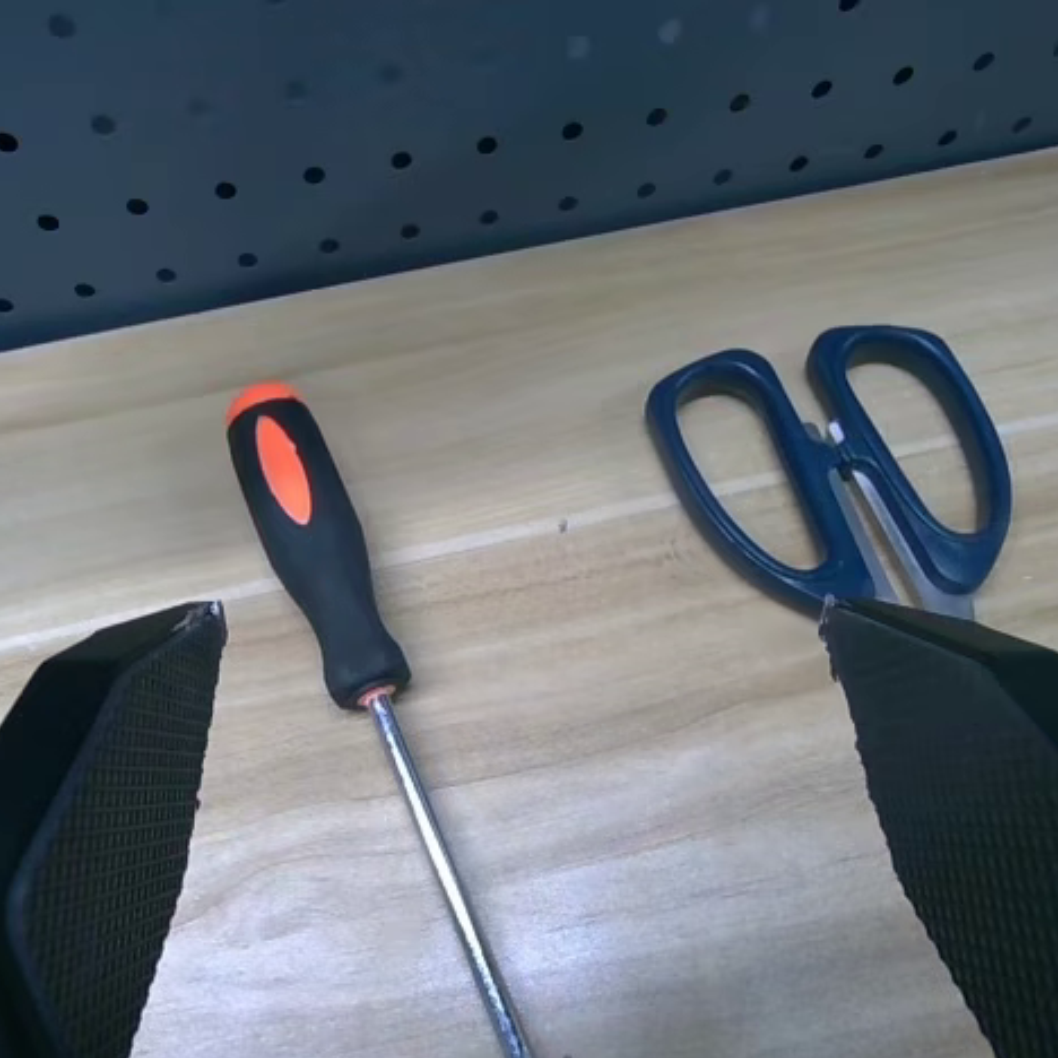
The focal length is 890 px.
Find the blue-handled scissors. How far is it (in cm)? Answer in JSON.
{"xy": [946, 564], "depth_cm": 21.7}
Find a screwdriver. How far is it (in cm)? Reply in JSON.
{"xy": [299, 503], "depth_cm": 22.7}
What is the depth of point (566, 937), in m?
0.188
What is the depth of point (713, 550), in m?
0.236
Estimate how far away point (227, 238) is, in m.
0.275
